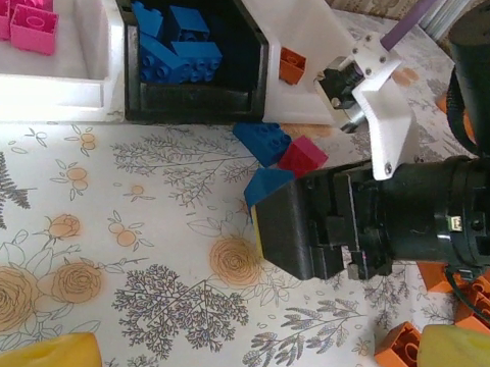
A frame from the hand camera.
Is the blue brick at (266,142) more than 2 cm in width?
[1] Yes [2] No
1

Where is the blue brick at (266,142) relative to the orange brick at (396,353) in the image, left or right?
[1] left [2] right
1

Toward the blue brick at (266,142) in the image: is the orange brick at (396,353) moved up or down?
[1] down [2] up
2

